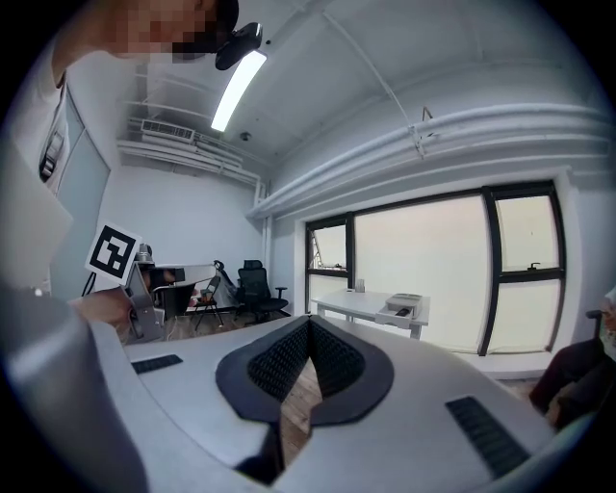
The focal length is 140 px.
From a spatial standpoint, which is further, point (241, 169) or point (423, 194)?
point (241, 169)

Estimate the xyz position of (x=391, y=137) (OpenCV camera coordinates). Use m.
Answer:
(0.609, -0.813, 0.860)

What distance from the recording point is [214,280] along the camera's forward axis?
6.870 ft

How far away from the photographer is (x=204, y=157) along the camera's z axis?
1948 millimetres

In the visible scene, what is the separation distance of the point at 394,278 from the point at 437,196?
105.4 cm

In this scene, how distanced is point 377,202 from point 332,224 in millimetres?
819

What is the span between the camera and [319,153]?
1968 millimetres

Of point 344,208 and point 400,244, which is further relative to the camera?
point 344,208

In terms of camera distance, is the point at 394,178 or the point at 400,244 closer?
the point at 394,178

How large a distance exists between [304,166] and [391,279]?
6.889ft

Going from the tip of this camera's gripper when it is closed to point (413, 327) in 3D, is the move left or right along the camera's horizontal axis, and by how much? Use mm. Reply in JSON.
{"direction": "right", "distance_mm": 593}

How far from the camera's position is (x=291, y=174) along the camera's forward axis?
2440 millimetres

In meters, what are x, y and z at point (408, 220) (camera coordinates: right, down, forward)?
(1.153, -0.282, 1.505)

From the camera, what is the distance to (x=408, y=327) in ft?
1.890

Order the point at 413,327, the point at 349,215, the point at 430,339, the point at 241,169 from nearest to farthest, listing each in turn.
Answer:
the point at 413,327 → the point at 430,339 → the point at 349,215 → the point at 241,169

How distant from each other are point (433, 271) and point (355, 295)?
910mm

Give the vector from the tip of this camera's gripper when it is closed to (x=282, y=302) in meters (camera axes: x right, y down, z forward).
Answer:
(-0.402, 0.797, 1.917)

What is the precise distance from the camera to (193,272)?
0.615 feet

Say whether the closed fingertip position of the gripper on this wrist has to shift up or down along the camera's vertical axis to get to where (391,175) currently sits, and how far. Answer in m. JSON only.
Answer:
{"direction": "up", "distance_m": 0.798}

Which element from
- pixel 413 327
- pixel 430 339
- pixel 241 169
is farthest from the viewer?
pixel 241 169

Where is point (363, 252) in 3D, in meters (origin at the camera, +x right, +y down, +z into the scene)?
(0.721, 0.106, 1.909)

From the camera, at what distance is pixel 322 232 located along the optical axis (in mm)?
2529

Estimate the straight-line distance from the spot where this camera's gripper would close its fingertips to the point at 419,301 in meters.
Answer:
0.971

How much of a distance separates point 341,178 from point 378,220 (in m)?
0.746

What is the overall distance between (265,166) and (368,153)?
263.5cm

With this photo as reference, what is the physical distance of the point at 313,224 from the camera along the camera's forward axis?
255.5cm

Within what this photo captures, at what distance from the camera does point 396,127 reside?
115.5 centimetres
